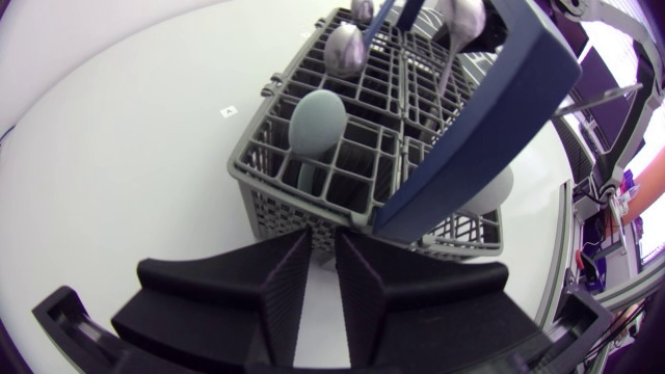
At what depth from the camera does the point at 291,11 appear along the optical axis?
0.439 meters

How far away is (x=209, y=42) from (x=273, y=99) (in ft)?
1.043

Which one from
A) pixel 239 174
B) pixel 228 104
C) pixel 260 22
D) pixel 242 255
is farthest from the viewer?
pixel 260 22

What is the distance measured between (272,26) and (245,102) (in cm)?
22.5

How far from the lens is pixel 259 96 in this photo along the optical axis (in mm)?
279

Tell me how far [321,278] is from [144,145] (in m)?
0.234

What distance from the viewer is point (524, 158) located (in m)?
0.353

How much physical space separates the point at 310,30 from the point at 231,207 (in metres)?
0.368

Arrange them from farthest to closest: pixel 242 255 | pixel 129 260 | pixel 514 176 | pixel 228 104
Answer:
pixel 514 176, pixel 228 104, pixel 129 260, pixel 242 255

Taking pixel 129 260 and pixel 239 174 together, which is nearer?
pixel 239 174

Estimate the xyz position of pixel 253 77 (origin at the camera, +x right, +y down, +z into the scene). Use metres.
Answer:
(-0.096, -0.126, 0.296)

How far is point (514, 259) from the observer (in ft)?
0.751

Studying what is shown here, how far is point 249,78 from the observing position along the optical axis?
294 millimetres

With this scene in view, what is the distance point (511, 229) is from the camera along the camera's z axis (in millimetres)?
254

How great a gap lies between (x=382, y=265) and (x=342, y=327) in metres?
0.155

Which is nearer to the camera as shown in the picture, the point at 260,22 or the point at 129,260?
the point at 129,260

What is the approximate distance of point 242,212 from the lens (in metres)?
0.201

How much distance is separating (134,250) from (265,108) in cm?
18.1

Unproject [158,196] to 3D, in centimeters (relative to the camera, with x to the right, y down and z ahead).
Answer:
(-16.0, 2.7, 18.8)

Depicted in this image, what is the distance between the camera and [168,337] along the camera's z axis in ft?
0.090

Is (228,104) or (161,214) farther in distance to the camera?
(228,104)

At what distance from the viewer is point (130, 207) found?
174 millimetres

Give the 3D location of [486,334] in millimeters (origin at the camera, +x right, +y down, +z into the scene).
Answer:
(31, 31, 28)
